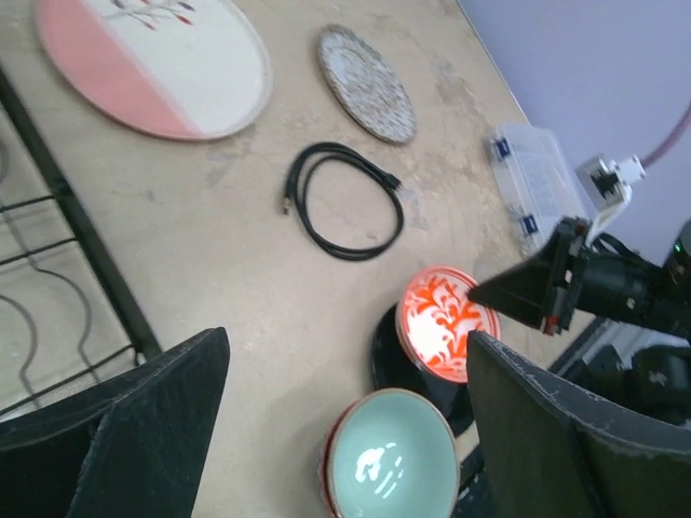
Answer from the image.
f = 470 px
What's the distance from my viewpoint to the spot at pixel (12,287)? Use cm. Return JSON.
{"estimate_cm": 33.8}

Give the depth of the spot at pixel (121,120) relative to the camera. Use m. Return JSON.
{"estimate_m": 0.412}

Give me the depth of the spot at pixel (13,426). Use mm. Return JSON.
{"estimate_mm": 79}

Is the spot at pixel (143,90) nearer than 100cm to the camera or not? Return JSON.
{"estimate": true}

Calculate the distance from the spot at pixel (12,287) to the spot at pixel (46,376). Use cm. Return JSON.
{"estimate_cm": 6.8}

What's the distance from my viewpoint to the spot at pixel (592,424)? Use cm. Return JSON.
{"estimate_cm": 7.3}

